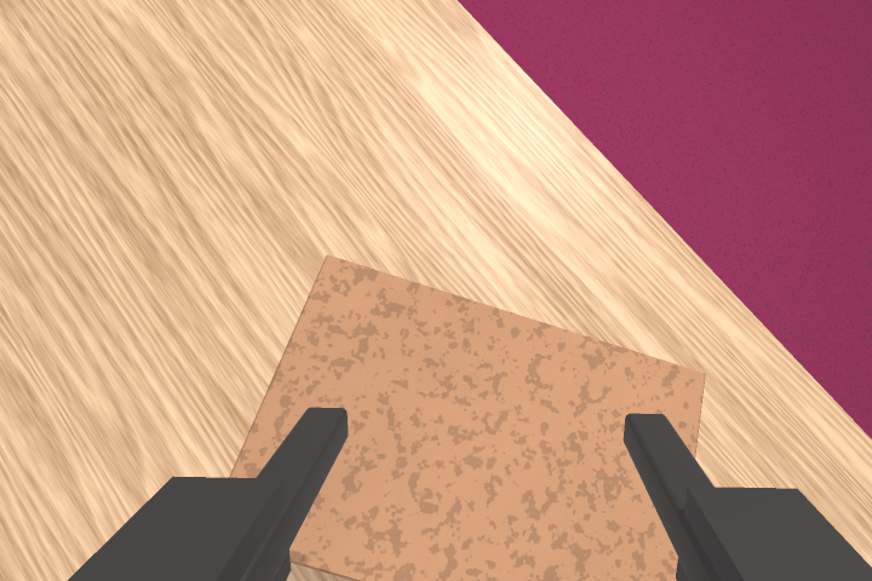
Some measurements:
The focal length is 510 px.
How far in front of the tool tip does the box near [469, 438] sit along the gripper's axis, ignoring sideways offset, in m? 0.029
Is pixel [510, 333] left or right of the gripper, and by how much, in m? Use signs: + is right. +0.009
How much do the fingers need to go left or right to get in line with the box, in m? Count right as positive. -0.006
What lateral offset separates pixel [804, 454] from the gripper's fingertips, in m? Positive means right. +0.176
How far must I push the gripper forward so the fingertips line up with pixel [510, 333], in m? 0.052
